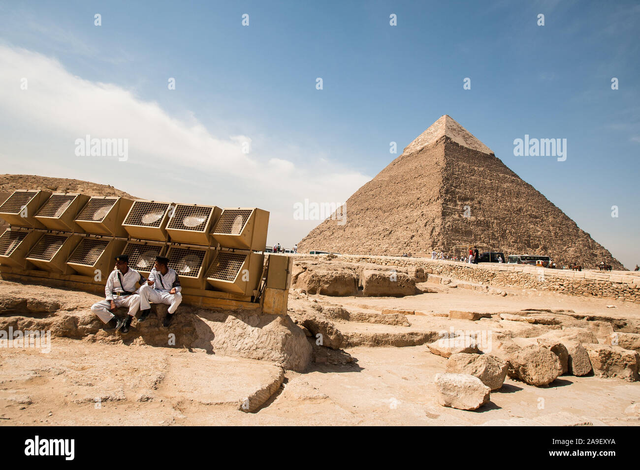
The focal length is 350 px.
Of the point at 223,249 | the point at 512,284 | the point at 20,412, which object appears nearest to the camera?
the point at 20,412

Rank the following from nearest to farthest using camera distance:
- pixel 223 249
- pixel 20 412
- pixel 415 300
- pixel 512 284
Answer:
pixel 20 412 < pixel 223 249 < pixel 415 300 < pixel 512 284

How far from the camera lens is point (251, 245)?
4.57m

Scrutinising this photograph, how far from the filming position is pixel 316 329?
5445 mm

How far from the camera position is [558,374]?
483 centimetres

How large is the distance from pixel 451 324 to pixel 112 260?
6.94m

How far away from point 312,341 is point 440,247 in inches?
2403

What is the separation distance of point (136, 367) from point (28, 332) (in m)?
1.51

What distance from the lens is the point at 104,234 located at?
5.01m

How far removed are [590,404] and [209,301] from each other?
4896 millimetres

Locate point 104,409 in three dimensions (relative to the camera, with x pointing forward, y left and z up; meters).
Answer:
(2.54, 1.56, -1.27)

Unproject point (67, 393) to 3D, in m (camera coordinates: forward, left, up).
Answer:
(2.67, 1.92, -1.21)

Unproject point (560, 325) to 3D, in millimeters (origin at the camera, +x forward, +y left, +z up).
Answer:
(8633, -5908, -2236)

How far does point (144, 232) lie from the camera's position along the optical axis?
15.8 ft

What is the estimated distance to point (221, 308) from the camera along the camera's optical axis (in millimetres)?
4586

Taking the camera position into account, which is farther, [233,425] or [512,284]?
[512,284]

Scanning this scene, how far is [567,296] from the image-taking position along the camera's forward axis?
17344 mm

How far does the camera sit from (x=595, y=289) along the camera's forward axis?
16.9 metres

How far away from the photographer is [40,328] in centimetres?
386

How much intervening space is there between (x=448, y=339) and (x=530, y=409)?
2.10 meters

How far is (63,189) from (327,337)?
46.9 ft

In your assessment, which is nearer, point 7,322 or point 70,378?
point 70,378
